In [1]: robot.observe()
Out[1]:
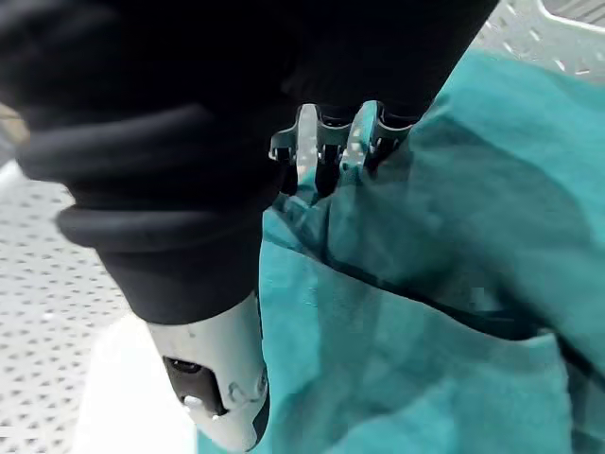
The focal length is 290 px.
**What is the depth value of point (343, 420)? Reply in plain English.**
The camera depth at point (343, 420) is 12.0 centimetres.

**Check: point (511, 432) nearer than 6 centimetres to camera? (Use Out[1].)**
no

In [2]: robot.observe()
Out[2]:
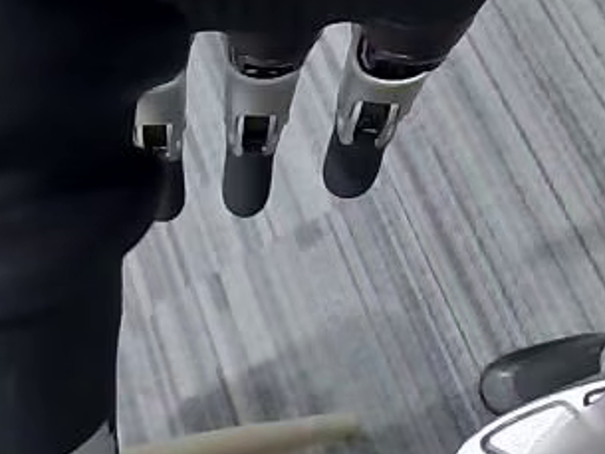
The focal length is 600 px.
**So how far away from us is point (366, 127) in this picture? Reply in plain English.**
The depth of point (366, 127) is 17.0 centimetres.

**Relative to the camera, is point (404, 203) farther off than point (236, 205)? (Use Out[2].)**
yes

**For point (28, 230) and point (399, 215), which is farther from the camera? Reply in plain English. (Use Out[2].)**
As for point (28, 230) and point (399, 215), the farther away is point (399, 215).

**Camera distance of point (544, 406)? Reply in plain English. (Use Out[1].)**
The range from the camera to point (544, 406) is 10.0 centimetres.

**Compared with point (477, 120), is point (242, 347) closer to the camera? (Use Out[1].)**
yes

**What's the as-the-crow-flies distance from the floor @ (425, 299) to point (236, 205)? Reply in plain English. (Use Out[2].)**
Taking depth into account, the floor @ (425, 299) and point (236, 205) are 44.5 centimetres apart.

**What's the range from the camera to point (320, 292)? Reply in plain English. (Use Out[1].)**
The distance between the lens and point (320, 292) is 13.4 centimetres.

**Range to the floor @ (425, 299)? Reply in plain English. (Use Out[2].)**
The floor @ (425, 299) lies at roughly 61.6 centimetres from the camera.

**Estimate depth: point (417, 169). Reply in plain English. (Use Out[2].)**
The distance between the camera and point (417, 169) comes out to 64.8 centimetres.

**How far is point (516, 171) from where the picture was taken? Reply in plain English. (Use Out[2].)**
Point (516, 171) lies at roughly 62.1 centimetres from the camera.

